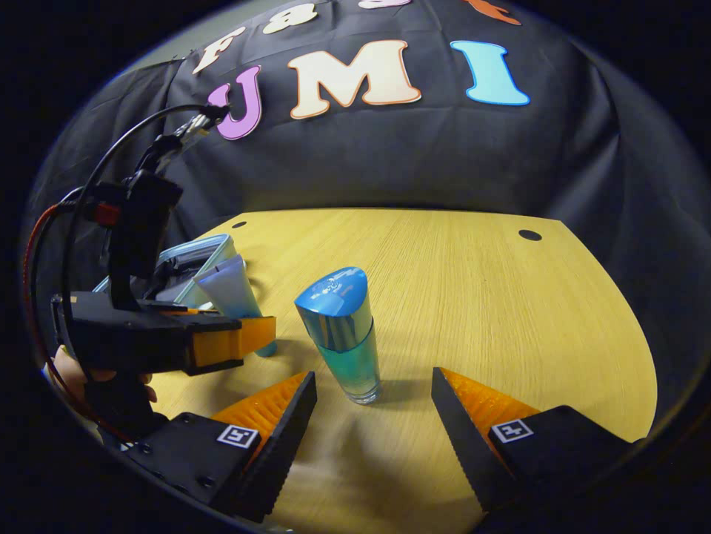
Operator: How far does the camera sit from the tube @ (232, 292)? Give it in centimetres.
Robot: About 21.2 centimetres.
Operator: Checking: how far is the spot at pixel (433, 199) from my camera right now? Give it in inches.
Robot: About 24.1 inches.
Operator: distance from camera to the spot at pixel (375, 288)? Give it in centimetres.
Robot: About 35.3 centimetres.
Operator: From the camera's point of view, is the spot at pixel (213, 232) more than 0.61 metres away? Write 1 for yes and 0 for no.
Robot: 1
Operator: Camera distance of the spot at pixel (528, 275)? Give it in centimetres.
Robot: About 31.0 centimetres.
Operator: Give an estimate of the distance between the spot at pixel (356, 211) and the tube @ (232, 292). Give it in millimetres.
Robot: About 532 millimetres.
